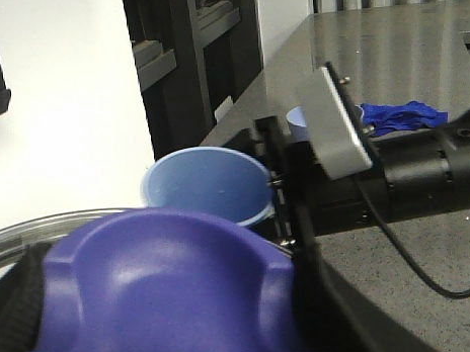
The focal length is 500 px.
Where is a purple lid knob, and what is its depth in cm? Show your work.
Position in the image: (166, 306)
Endpoints: (44, 305), (292, 305)
Size in the image = 292 - 44 = 248 px
True size ≈ 4.7 cm
Depth = focal length × true size / size in the image = 500 × 4.7 / 248 = 9.5 cm
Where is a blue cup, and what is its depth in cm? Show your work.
Position in the image: (209, 182)
Endpoints: (149, 169), (273, 195)
Size in the image = √((273 - 149)² + (195 - 169)²) = 127 px
True size ≈ 8.4 cm
Depth = focal length × true size / size in the image = 500 × 8.4 / 127 = 33.1 cm
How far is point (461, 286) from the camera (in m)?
0.586
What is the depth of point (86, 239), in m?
0.102
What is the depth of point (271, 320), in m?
0.097
